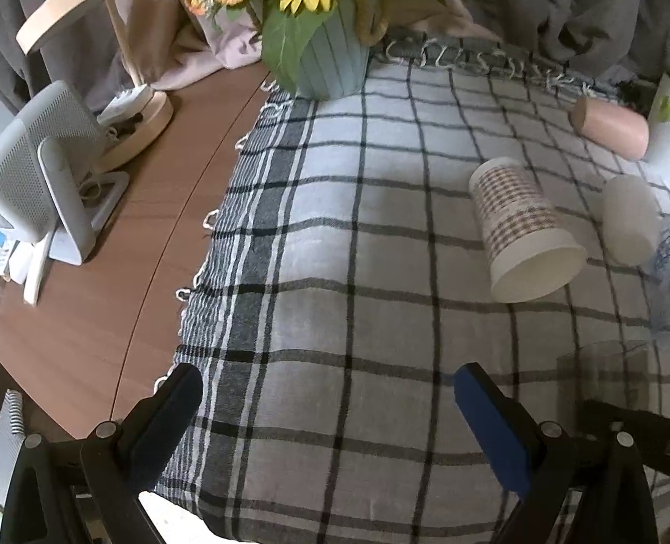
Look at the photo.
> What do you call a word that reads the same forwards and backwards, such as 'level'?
It is called a palindrome.
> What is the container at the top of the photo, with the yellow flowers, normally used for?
Holding flowers or plants
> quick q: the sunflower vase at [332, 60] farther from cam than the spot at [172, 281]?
yep
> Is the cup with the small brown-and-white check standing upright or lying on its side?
It is lying on its side.
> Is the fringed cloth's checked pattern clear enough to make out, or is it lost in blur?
The pattern is clear enough to make out.
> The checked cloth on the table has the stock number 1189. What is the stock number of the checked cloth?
1189
